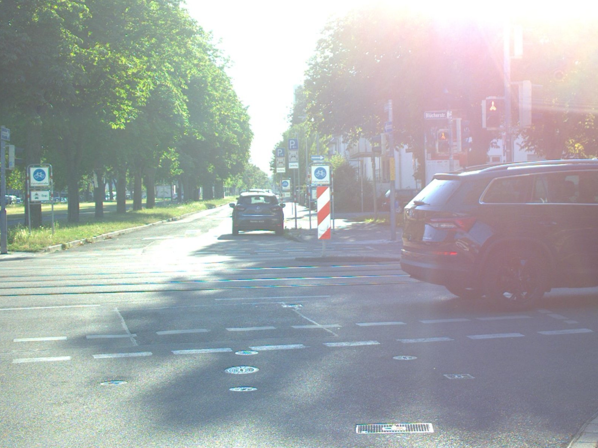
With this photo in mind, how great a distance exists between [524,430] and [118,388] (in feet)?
10.9

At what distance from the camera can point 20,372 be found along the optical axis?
10868 millimetres

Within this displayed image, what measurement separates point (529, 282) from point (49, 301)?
623 centimetres

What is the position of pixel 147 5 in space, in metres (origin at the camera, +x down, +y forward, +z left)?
(-7.97, 47.32, 5.57)

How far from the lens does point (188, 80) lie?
7320 centimetres

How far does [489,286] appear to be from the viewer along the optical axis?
14.1 meters

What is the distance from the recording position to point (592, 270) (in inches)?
565

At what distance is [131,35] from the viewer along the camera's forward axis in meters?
45.3

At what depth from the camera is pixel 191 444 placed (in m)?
7.86

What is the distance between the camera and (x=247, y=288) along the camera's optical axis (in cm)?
1802

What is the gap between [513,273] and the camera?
14.2 m

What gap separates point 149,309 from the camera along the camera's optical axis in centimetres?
1552

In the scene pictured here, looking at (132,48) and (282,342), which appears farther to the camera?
(132,48)

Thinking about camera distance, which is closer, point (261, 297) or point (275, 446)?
point (275, 446)

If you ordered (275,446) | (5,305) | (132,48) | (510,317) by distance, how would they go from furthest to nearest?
1. (132,48)
2. (5,305)
3. (510,317)
4. (275,446)

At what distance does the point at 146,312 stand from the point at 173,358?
3651mm

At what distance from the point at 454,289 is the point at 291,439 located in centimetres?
656

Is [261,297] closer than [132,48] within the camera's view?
Yes

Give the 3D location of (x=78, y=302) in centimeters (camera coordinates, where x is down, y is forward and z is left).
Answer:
(99, 1643, 281)

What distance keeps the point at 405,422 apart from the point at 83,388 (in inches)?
113

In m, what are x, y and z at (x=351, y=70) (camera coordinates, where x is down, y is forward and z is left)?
(-5.54, 46.53, -1.91)

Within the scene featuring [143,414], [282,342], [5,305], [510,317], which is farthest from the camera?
[5,305]

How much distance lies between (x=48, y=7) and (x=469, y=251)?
26.4 meters
